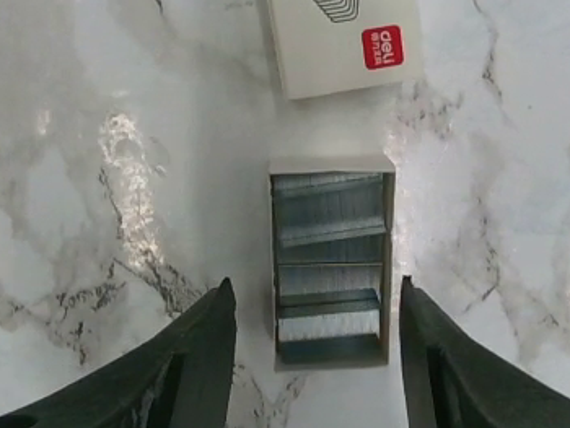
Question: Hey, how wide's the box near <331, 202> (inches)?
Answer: 1.2 inches

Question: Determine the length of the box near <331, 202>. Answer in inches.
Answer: 2.2 inches

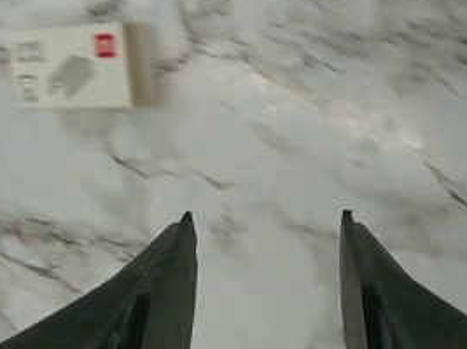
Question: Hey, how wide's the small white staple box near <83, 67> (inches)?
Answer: 1.1 inches

